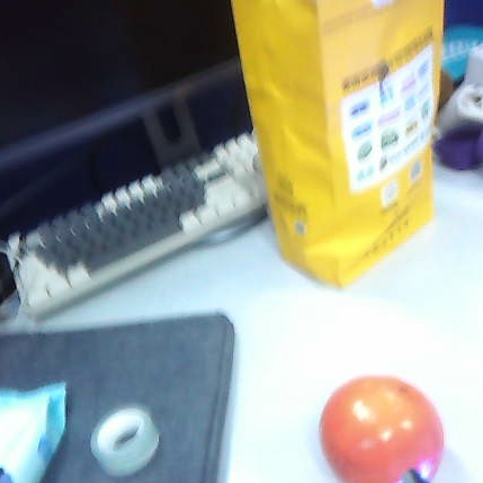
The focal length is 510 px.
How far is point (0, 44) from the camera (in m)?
0.471
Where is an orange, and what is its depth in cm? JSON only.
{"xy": [379, 434], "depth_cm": 29.9}
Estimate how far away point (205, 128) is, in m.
0.708
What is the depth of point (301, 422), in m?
0.398
